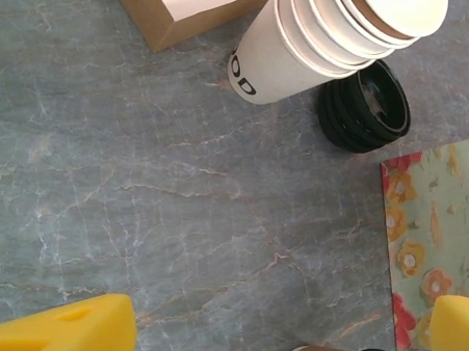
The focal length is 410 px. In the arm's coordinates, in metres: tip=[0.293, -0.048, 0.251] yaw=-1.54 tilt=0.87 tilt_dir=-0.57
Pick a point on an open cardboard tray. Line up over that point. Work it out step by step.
Open cardboard tray: pixel (148, 10)
Where the gripper would land: (99, 277)
Offset right in the image ≈ 0.013 m
Offset up in the image ≈ 0.201 m
Image right, in the arm's axes = (cos(yaw), sin(yaw)) = (cos(-1.54), sin(-1.54)) = (0.031, -1.000)
Image up, in the arm's axes = (-sin(yaw), cos(yaw)) = (1.000, 0.031)
Move = offset right × image right + offset up × image up = 0.013 × (0.031, -1.000) + 0.201 × (1.000, 0.031) = (0.201, -0.007) m
New position = tip + move = (0.293, -0.048) + (0.201, -0.007) = (0.494, -0.055) m
Distance to move = √(0.201² + (-0.007)²) = 0.201 m
Already lined up (within 0.02 m)? 0.201 ≥ 0.02, so no
